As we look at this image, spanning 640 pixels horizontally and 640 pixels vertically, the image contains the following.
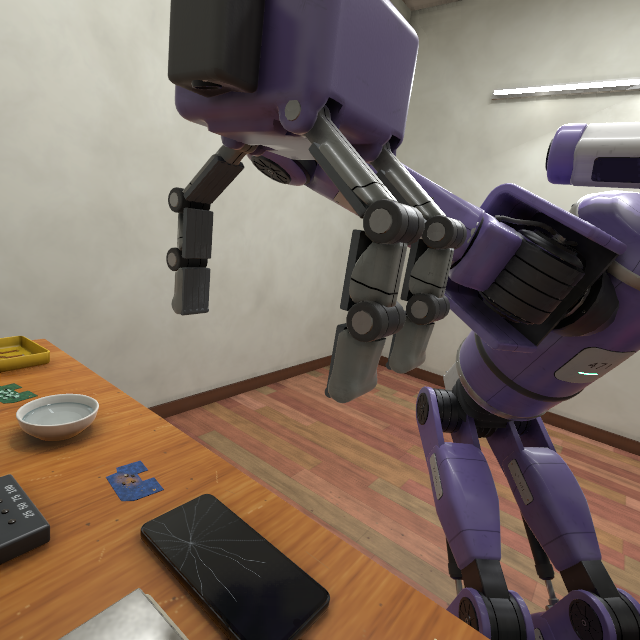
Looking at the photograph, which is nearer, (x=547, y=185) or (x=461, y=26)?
(x=547, y=185)

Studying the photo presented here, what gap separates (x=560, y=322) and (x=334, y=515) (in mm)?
1226

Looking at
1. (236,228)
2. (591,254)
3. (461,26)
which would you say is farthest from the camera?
(461,26)

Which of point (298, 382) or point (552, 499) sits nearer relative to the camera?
point (552, 499)

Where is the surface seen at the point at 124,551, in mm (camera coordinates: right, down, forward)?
(-165, 195, 342)

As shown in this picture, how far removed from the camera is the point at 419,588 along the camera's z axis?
125.3 centimetres

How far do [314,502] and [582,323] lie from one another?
4.239 ft

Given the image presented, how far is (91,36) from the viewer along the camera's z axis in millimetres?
1417

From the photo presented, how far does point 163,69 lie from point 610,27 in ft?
7.829

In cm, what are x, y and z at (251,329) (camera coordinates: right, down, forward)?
(-40.4, 5.6, 239.5)

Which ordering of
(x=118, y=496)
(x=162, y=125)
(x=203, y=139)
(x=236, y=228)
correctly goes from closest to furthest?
(x=118, y=496), (x=162, y=125), (x=203, y=139), (x=236, y=228)

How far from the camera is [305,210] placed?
251.6 cm

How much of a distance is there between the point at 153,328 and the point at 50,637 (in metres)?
1.729

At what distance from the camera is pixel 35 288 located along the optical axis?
1468mm

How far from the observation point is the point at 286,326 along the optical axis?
264.4 cm

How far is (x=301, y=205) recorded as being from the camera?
8.125 feet

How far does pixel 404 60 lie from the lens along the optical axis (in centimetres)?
18.8

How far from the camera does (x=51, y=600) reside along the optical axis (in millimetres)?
293

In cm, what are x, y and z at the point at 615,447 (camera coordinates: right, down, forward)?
(175.2, 75.6, 240.6)

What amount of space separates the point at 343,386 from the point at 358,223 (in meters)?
2.968

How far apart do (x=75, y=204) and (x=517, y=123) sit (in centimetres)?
252.7

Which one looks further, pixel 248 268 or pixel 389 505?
pixel 248 268

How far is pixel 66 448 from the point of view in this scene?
0.468 metres
